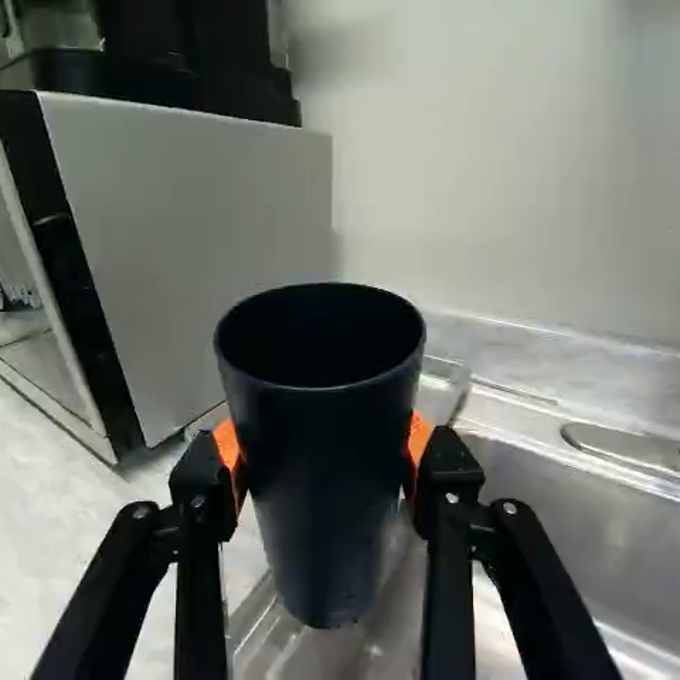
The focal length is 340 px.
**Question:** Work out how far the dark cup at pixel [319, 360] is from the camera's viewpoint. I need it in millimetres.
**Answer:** 178 mm

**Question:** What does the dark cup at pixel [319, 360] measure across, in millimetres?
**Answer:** 61 mm

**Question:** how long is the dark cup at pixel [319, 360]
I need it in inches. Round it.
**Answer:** 6 in

